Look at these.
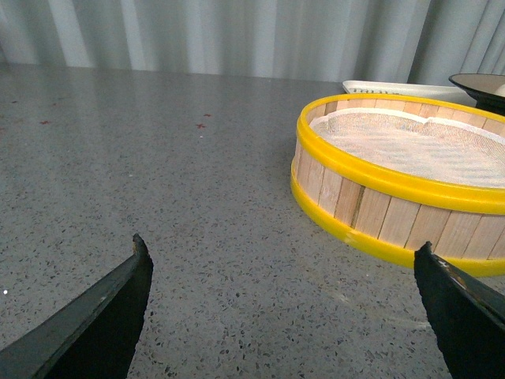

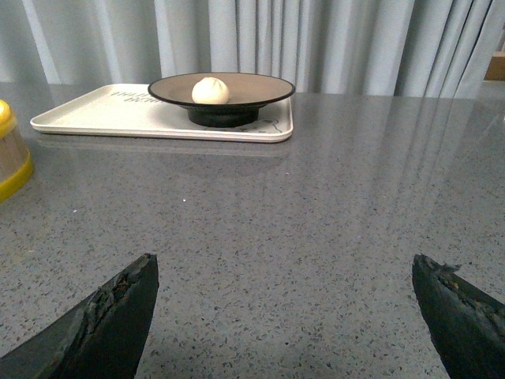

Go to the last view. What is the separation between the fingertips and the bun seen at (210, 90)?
40.4 centimetres
